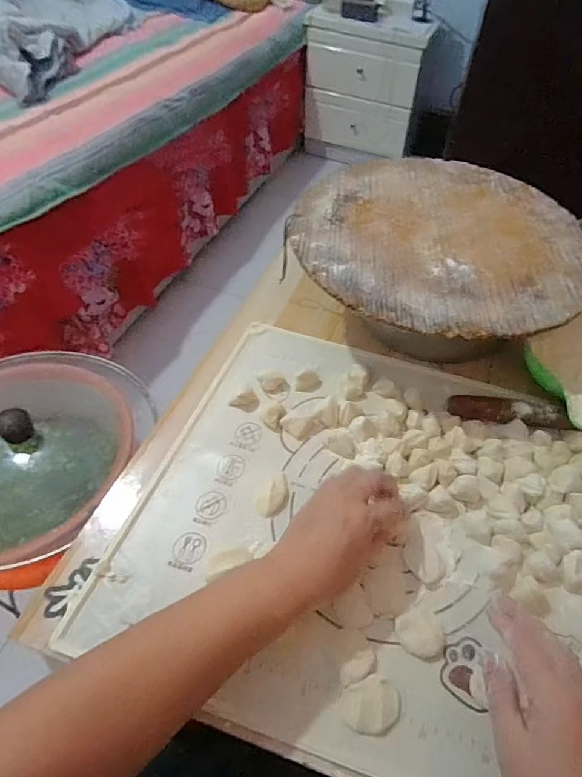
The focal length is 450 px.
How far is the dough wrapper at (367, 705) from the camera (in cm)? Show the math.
Opposite edges: (372, 674), (372, 736)
Actual size ≈ 4.8 cm
Size in pixels = 736 - 674 = 62 px
Distance from the camera = focal length * actual size / size in pixels = 450 * 4.8 / 62 = 34.8 cm
